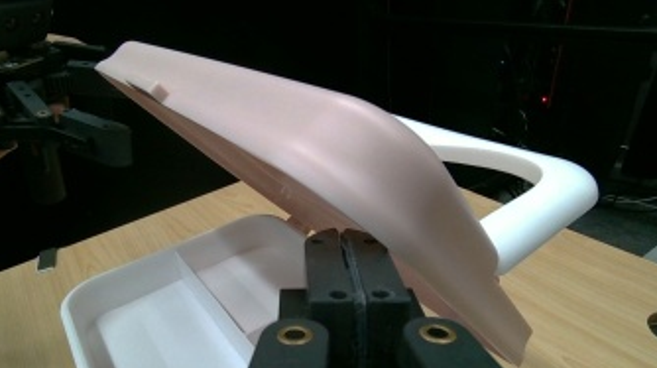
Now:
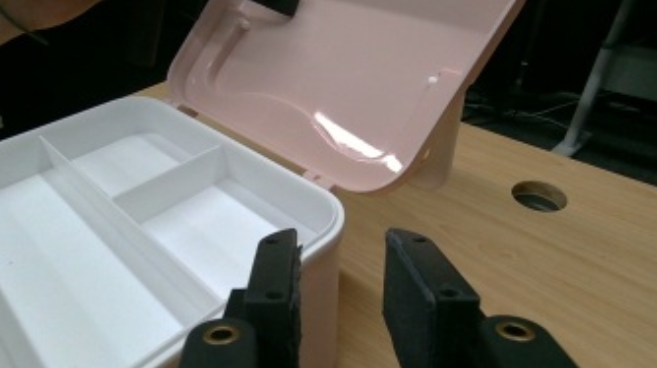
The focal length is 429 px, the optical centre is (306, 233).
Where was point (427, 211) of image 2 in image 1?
[547, 338]
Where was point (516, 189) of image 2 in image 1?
[652, 319]
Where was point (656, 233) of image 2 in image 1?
out of view
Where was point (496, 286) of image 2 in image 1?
out of view
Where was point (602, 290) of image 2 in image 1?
out of view
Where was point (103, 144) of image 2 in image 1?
[227, 257]
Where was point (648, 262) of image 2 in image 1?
out of view
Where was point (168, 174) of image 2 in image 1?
hidden
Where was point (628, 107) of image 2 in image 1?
out of view
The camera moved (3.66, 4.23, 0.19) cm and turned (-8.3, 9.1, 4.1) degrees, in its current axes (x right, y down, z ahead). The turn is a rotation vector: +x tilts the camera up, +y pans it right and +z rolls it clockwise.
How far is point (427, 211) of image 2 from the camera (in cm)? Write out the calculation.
Match in image 1: (547, 338)
Lens distortion: small
With the camera's turn undone = (547, 338) rotated by (8.3, -9.1, -4.1) degrees = (464, 255)
Disparity in y = 255 − 211 = 44 px
Pixels from centre = 255 − 233 = 22 px
Depth = (focal length × move down − pixels from centre × move ahead) ÷ disparity = (429 × 4.23 − 22 × 0.19) ÷ 44 = (1814.67 − 4.18) ÷ 44 = 1810.49 ÷ 44 = 41.1 cm
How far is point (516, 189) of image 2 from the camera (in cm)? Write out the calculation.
Match in image 1: (652, 319)
Lens distortion: small
With the camera's turn undone = (652, 319) rotated by (8.3, -9.1, -4.1) degrees = (550, 231)
Disparity in y = 231 − 189 = 42 px
Pixels from centre = 231 − 233 = -2 px
Depth = (focal length × move down − pixels from centre × move ahead) ÷ disparity = (429 × 4.23 − (-2) × 0.19) ÷ 42 = (1814.67 − (-0.38)) ÷ 42 = 1815.05 ÷ 42 = 43.2 cm
